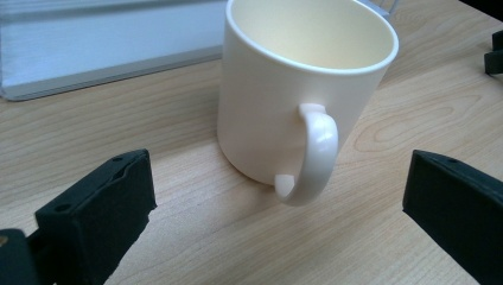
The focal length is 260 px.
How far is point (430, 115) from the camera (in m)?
0.233
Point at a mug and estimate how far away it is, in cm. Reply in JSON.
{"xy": [303, 89], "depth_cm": 10.2}
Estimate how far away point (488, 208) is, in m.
0.061
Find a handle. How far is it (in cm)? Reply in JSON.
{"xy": [311, 156], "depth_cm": 9.2}
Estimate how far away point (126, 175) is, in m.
0.072
